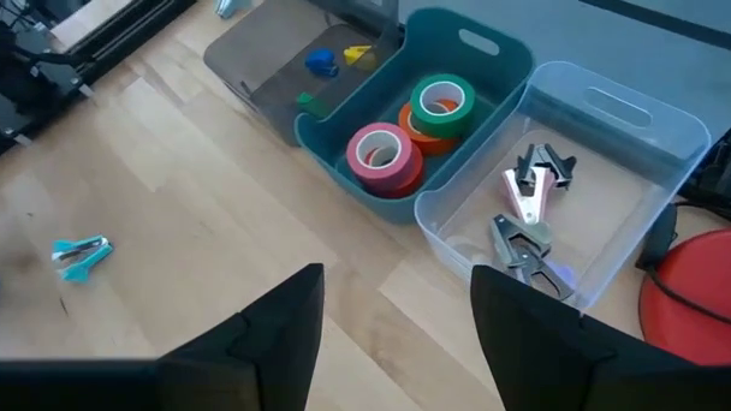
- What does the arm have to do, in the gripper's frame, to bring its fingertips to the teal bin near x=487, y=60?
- Right: 111 mm / up: 64 mm / forward: 322 mm
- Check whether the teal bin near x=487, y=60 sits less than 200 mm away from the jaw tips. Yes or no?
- No
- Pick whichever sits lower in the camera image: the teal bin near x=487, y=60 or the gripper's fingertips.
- The gripper's fingertips
